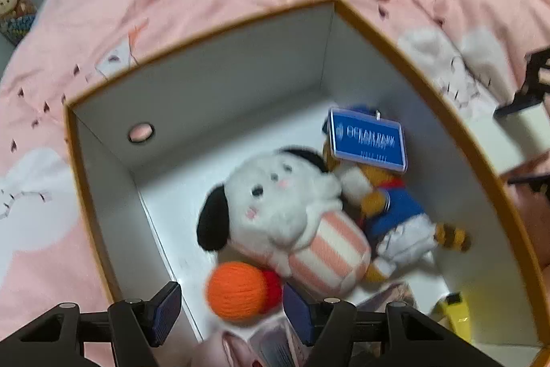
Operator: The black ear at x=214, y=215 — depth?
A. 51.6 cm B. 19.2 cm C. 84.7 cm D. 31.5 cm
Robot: B
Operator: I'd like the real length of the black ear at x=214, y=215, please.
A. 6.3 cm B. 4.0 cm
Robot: B
